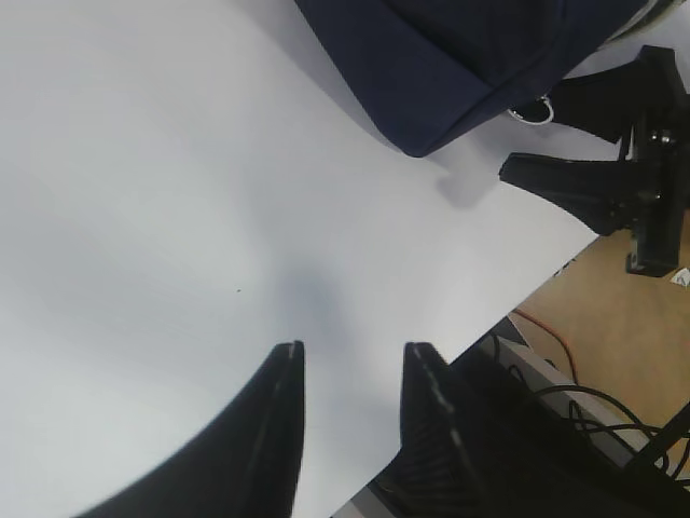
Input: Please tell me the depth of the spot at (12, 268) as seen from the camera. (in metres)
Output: around 0.325m
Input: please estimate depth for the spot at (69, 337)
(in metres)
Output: around 0.332m
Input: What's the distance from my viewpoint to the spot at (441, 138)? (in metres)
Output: around 0.328m
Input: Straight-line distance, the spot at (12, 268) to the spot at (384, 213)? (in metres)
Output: around 0.239m
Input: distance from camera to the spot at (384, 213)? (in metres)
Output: around 0.378m
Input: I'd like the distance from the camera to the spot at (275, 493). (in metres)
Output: around 0.082m
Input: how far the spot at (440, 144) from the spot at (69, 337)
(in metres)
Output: around 0.262m
